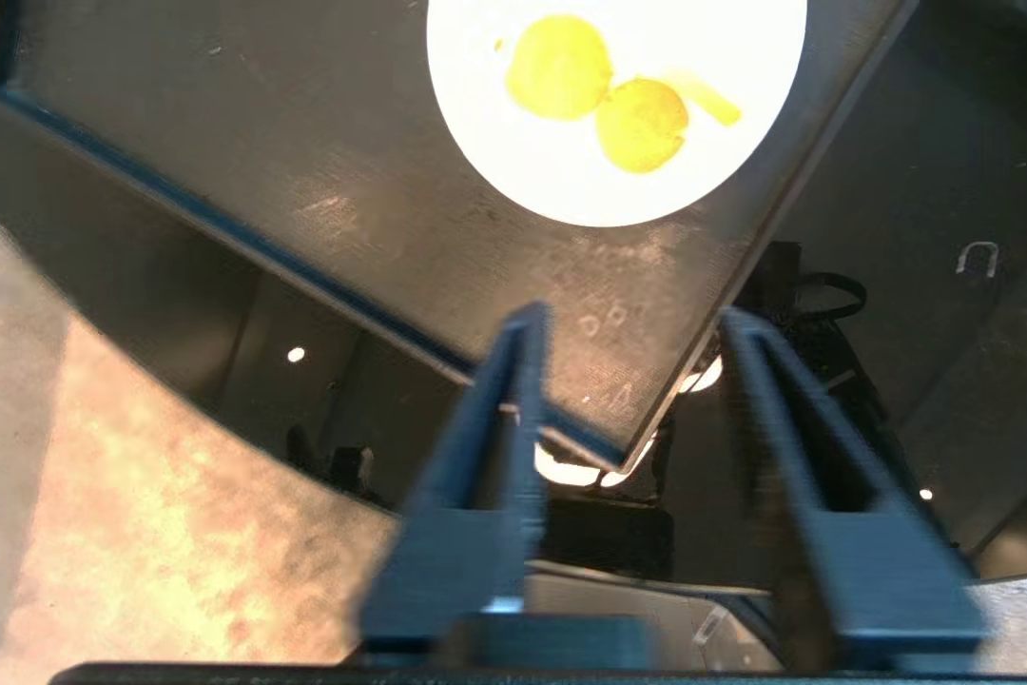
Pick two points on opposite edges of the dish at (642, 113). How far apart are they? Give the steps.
True size ~ 11.0 cm
Edge pixels: (441, 113), (778, 113)
Size in pixels = 778 - 441 = 337 px
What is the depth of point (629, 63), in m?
0.226
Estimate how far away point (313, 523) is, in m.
0.878
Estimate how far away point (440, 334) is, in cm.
27.8
